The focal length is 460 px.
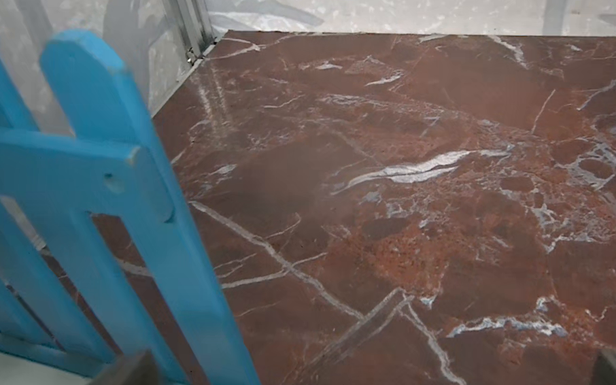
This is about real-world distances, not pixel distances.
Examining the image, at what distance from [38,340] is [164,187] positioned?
0.499 ft

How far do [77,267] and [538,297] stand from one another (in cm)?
20.3

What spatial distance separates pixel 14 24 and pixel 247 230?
22.8 centimetres

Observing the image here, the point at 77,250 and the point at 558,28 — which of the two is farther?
the point at 558,28

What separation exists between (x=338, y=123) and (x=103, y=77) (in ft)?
0.852

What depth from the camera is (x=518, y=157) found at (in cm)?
29.3

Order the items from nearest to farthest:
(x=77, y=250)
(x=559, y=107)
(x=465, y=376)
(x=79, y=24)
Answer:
1. (x=77, y=250)
2. (x=465, y=376)
3. (x=559, y=107)
4. (x=79, y=24)

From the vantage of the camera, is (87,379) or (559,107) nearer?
(87,379)

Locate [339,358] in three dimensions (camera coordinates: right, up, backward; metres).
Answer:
(0.017, -0.071, -0.229)

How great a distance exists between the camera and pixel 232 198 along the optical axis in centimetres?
31.3

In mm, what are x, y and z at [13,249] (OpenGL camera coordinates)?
(-98, -16, -175)

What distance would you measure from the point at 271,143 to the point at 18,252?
7.56 inches

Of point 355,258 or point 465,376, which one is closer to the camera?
point 465,376

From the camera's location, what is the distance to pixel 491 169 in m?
0.290

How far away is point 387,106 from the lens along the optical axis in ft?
1.168

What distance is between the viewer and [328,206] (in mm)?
295

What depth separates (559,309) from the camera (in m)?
0.221

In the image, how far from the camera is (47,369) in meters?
0.228

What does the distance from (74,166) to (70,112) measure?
0.042ft

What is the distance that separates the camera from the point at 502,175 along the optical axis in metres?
0.286

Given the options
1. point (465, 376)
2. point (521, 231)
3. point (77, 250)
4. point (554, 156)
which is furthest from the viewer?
point (554, 156)

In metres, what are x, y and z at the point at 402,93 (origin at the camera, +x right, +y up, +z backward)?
(0.080, 0.077, -0.364)

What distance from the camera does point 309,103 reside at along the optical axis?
14.74 inches
